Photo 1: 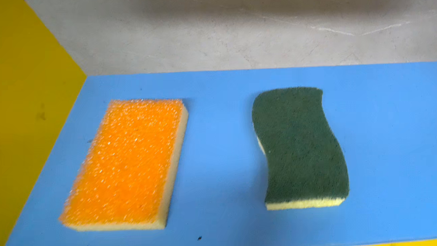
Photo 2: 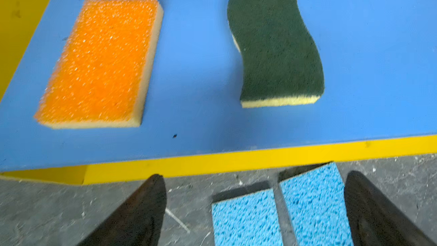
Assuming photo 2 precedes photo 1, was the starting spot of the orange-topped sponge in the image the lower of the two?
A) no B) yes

A

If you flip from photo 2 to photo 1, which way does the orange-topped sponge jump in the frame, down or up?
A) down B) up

A

